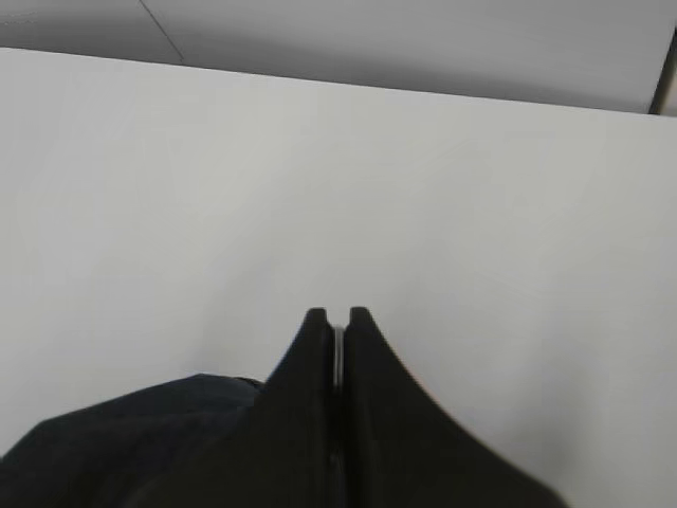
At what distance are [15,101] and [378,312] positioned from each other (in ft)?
1.348

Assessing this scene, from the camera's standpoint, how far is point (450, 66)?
0.367 m

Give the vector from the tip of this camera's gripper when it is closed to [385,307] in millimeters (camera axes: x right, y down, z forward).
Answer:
(26, 16, 173)

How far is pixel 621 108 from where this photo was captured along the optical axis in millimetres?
333

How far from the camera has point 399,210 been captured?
32.0cm

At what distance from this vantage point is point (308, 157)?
0.359m

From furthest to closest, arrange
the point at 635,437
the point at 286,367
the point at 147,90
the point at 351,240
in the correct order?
the point at 147,90 > the point at 351,240 > the point at 635,437 > the point at 286,367

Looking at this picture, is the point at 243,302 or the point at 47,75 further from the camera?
the point at 47,75

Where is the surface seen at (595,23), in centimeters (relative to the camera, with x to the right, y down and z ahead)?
(14.1, -11.7, 29.0)

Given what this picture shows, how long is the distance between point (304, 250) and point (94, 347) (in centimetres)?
15.1

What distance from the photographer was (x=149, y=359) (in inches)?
12.77

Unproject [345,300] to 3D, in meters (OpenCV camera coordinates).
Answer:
(0.003, 0.038, 0.304)

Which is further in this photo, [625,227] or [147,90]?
[147,90]

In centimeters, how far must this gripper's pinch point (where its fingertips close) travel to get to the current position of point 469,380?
16.3

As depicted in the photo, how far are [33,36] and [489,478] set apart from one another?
2.367 ft

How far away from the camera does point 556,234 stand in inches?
11.26

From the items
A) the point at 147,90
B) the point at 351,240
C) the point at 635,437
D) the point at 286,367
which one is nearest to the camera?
the point at 286,367

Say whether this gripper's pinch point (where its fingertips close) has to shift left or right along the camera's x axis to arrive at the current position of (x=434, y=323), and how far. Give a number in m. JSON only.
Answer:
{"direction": "right", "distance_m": 0.052}

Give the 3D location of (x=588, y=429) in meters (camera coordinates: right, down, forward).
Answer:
(0.113, 0.088, 0.238)

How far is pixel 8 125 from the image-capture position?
47.2cm

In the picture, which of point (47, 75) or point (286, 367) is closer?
point (286, 367)

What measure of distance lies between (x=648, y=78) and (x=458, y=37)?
115mm

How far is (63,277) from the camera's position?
37.2 centimetres

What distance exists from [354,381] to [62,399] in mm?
310

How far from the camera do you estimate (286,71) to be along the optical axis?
0.460 m

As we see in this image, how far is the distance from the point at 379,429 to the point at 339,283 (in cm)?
23.8

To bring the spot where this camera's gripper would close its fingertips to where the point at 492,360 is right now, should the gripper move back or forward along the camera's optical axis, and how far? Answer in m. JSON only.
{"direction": "forward", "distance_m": 0.143}
